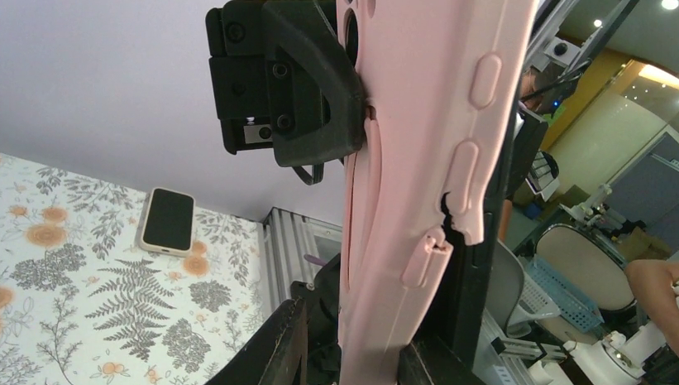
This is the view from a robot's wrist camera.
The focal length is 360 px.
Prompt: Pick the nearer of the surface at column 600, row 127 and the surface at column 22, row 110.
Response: the surface at column 22, row 110

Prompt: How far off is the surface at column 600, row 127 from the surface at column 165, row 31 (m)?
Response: approx. 3.988 m

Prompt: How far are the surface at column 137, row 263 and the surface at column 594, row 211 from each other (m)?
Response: approx. 3.574 m

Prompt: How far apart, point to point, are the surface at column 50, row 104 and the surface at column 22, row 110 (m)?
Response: approx. 0.042 m

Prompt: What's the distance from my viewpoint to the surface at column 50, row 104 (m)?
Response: approx. 0.570 m

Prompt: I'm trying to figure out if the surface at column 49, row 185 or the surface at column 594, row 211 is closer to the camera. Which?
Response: the surface at column 49, row 185

